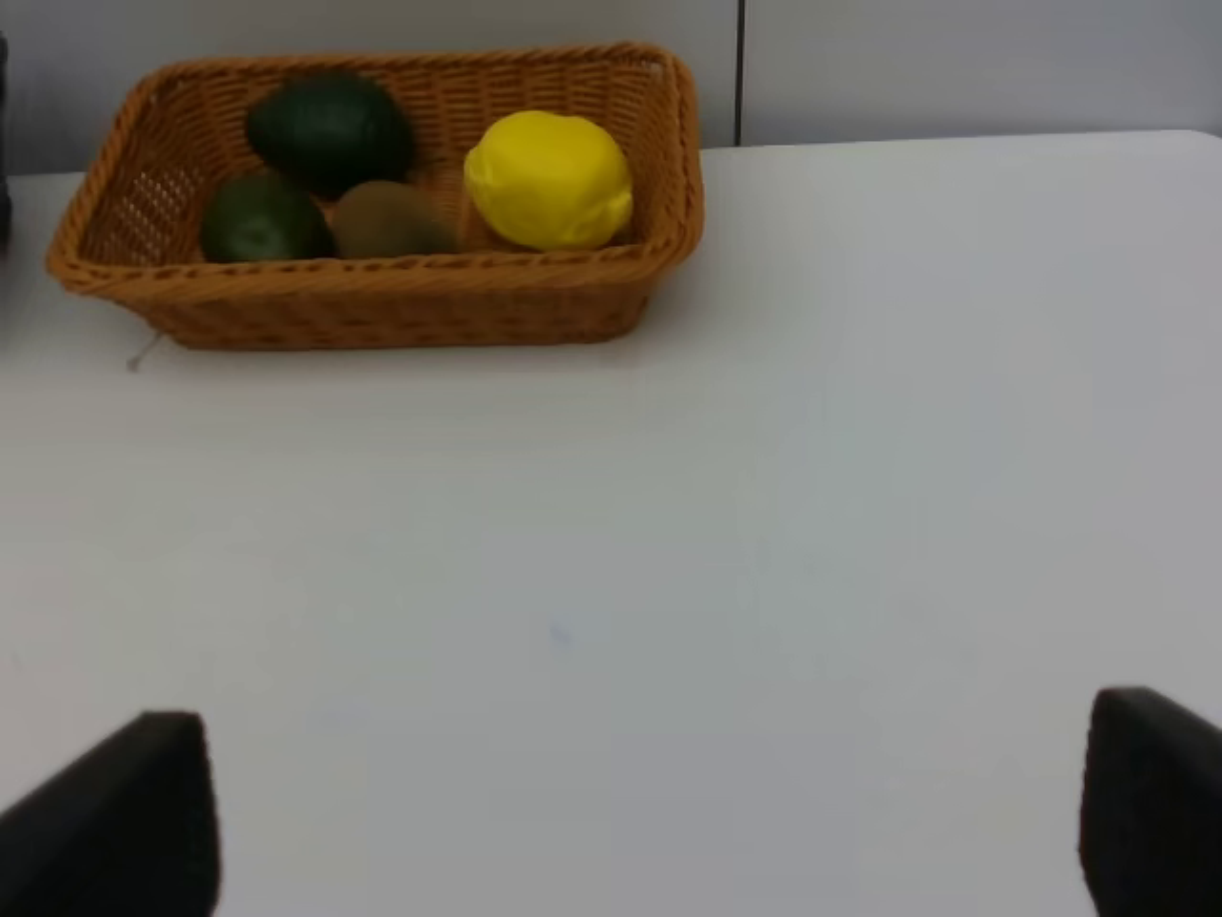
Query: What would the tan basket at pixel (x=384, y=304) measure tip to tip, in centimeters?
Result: About 29.9 centimeters.
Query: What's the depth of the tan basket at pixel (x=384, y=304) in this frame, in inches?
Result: About 20.8 inches from the camera.
